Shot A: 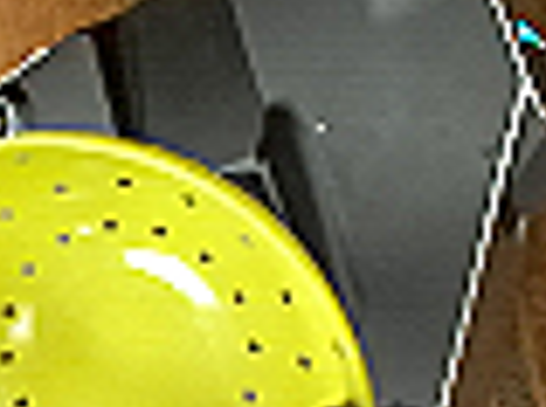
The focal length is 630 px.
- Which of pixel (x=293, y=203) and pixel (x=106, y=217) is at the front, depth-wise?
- That's pixel (x=106, y=217).
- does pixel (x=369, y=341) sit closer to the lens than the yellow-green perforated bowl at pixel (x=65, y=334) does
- No.
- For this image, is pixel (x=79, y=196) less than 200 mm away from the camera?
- Yes.
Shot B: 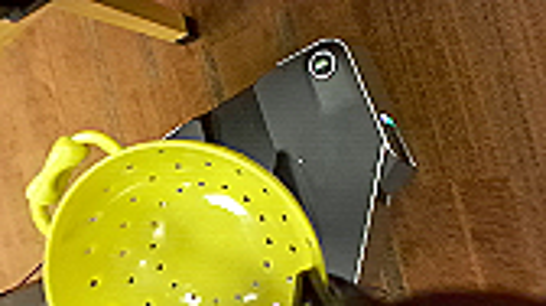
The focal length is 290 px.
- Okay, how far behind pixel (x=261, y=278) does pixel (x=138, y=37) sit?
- It's 1074 mm deeper.
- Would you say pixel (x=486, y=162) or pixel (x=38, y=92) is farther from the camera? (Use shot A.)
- Pixel (x=38, y=92) is the more distant one.
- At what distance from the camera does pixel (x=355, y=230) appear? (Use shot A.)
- Looks like 548 mm.
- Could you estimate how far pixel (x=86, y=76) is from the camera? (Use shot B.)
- Close to 1450 mm.
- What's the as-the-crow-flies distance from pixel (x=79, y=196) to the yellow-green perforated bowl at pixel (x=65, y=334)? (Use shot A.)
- That's roughly 37 mm.
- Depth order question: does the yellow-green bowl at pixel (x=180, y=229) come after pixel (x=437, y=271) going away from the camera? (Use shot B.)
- No.
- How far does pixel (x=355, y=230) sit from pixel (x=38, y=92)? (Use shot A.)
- That's roughly 440 mm.
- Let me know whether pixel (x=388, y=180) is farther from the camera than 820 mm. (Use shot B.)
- No.
